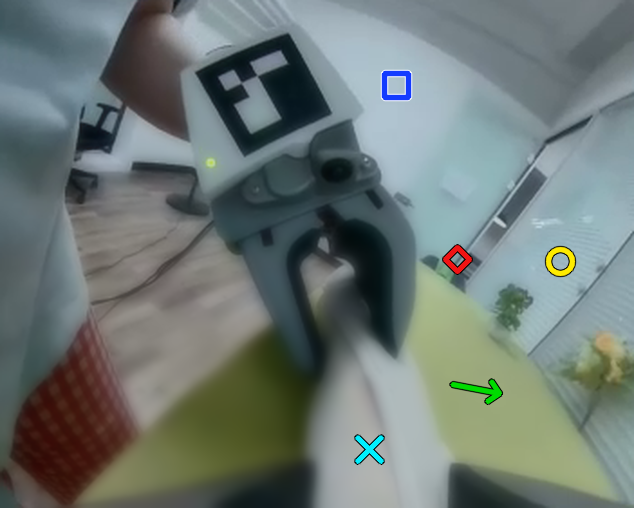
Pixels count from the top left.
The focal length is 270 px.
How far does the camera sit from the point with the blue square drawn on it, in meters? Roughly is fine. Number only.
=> 2.5
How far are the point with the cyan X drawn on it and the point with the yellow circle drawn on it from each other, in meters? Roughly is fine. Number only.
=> 1.1
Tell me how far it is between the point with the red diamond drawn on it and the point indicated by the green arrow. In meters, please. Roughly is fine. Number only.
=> 2.4
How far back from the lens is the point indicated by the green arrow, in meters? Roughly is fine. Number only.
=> 0.3
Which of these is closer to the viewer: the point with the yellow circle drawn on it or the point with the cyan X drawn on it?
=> point with the cyan X drawn on it
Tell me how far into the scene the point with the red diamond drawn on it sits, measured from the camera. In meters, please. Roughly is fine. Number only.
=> 2.5
